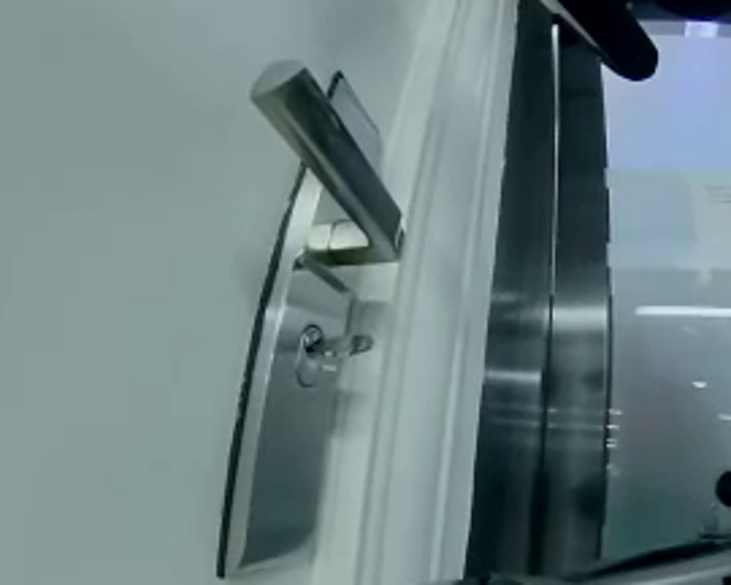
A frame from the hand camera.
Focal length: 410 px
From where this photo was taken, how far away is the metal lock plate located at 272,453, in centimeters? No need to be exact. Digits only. 21
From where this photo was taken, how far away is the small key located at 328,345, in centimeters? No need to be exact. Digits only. 26
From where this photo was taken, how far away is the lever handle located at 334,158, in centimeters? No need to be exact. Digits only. 18
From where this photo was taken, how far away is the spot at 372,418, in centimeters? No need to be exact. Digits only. 28
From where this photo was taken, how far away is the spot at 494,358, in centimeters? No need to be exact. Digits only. 59
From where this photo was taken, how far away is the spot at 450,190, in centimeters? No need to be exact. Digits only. 39
